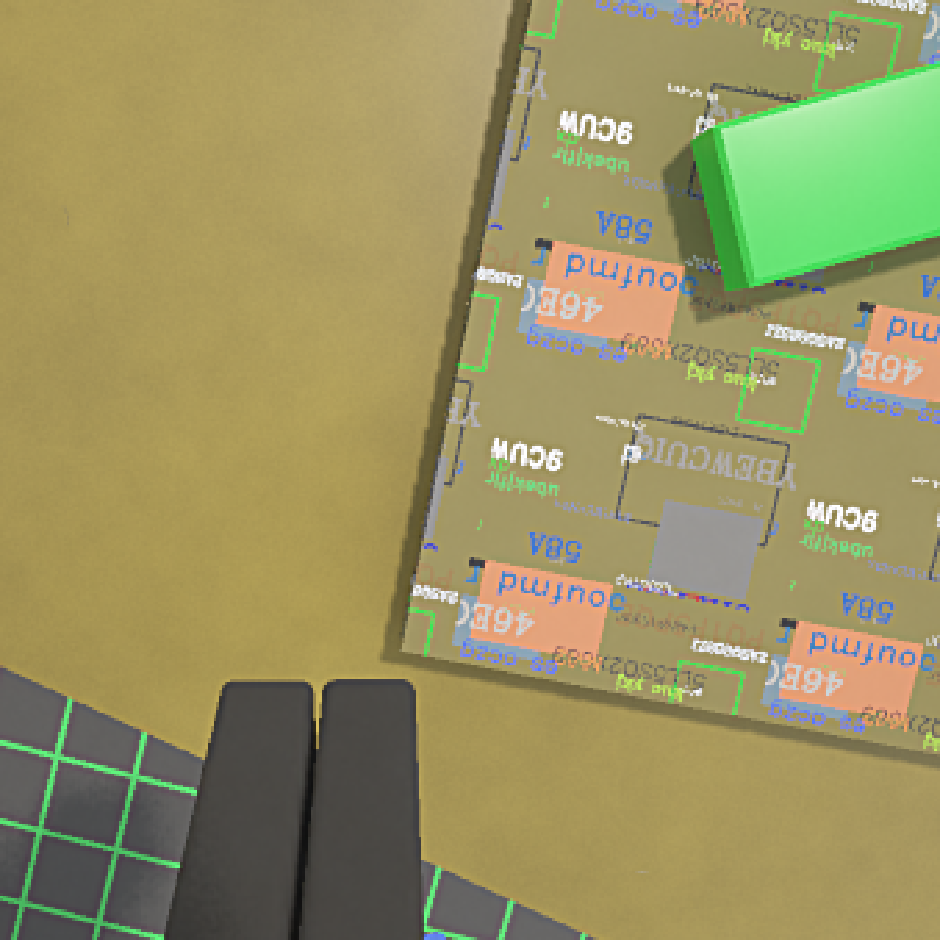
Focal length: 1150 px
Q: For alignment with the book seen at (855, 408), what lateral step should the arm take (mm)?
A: Right: 121 millimeters
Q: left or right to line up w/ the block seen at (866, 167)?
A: Right
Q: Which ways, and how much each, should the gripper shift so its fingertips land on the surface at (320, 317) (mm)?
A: Left: 9 millimeters, up: 13 millimeters, forward: 161 millimeters
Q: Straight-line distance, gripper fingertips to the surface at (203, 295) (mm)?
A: About 168 millimeters
